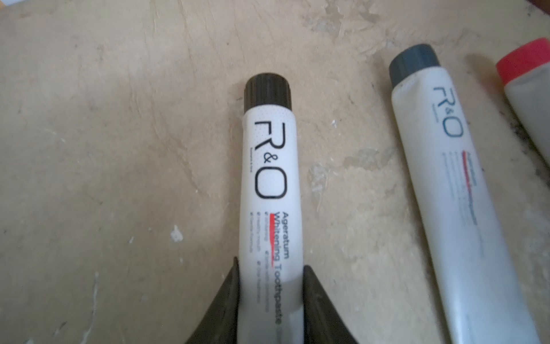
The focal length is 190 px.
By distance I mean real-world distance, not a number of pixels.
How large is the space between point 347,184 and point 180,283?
0.353 ft

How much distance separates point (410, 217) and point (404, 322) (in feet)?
0.174

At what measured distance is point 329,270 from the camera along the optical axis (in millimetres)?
104

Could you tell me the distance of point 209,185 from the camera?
0.379ft

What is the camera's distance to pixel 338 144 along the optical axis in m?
0.132

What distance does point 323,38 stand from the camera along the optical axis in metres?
0.168

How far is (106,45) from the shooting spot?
0.483ft

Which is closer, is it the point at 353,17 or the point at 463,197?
the point at 463,197

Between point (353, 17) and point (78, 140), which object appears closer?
point (78, 140)

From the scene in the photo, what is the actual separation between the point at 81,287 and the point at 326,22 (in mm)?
243

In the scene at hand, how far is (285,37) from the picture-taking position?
0.165 meters

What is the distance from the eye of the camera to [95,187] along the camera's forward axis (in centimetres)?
11.0

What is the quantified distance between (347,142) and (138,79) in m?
0.155

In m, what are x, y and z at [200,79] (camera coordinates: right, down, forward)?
(-0.054, -0.062, 0.143)

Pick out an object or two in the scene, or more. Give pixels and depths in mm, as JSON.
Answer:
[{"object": "grey-capped tube", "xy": [446, 178], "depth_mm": 106}, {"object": "white toothpaste tube", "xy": [269, 178], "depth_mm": 89}]

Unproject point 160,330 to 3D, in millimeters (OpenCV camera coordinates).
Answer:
(-53, 71, 90)

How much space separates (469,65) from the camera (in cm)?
17.0

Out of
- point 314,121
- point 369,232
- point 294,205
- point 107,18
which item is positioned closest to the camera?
point 294,205
